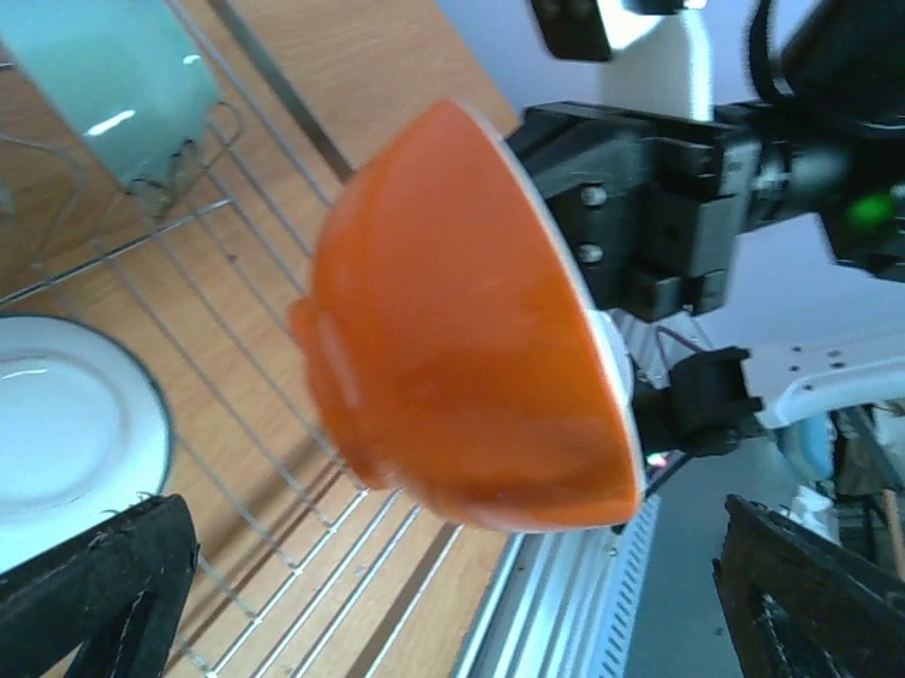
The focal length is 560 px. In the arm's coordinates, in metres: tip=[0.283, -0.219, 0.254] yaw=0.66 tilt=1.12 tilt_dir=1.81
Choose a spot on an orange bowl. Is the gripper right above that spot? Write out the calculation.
Orange bowl: at (453, 325)
Going straight down, the gripper lands at: (116, 594)
Offset right in the picture: about -0.005 m (as if seen from straight overhead; perspective puts the point's pixel right of the landing spot)
Offset up in the picture: about 0.036 m
Picture right, in the arm's axes = (cos(yaw), sin(yaw)) = (cos(0.66), sin(0.66)) = (0.790, 0.613)
Picture up, in the arm's axes = (-sin(yaw), cos(yaw)) = (-0.613, 0.790)
Move = offset right * picture right + offset up * picture up = -0.005 * (0.790, 0.613) + 0.036 * (-0.613, 0.790) = (-0.026, 0.025) m
Target = tip + move = (0.283, -0.219) + (-0.026, 0.025) = (0.257, -0.194) m
Length of the move = sqrt((-0.026)^2 + 0.025^2) = 0.036 m
Lined up (within 0.02 m)? 0.036 >= 0.02, so no
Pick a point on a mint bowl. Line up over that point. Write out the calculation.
Mint bowl: at (120, 78)
Going straight down, the gripper lands at: (116, 594)
Offset right in the picture: about -0.076 m
Offset up in the picture: about 0.176 m
Picture right, in the arm's axes = (cos(yaw), sin(yaw)) = (cos(0.66), sin(0.66)) = (0.790, 0.613)
Picture up, in the arm's axes = (-sin(yaw), cos(yaw)) = (-0.613, 0.790)
Move = offset right * picture right + offset up * picture up = -0.076 * (0.790, 0.613) + 0.176 * (-0.613, 0.790) = (-0.168, 0.092) m
Target = tip + move = (0.283, -0.219) + (-0.168, 0.092) = (0.115, -0.127) m
Length of the move = sqrt((-0.168)^2 + 0.092^2) = 0.192 m
Already lined up (within 0.02 m)? 0.192 >= 0.02, so no
